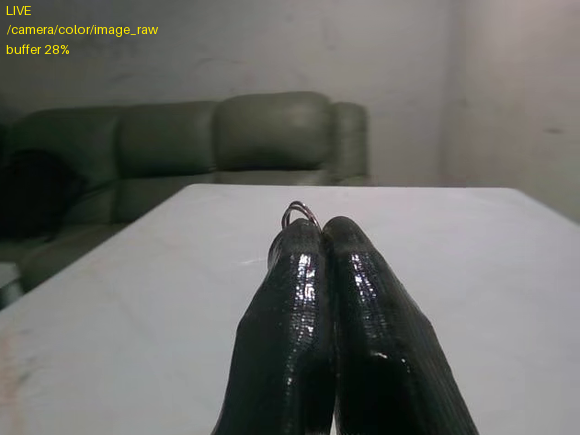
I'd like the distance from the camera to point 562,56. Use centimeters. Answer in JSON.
{"answer_cm": 83.2}
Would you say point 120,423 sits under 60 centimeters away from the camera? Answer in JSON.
{"answer": true}
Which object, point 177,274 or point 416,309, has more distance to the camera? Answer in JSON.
{"answer": "point 177,274"}
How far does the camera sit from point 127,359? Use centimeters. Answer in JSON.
{"answer_cm": 33.5}
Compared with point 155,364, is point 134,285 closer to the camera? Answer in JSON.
{"answer": false}
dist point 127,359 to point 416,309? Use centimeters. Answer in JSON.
{"answer_cm": 33.5}
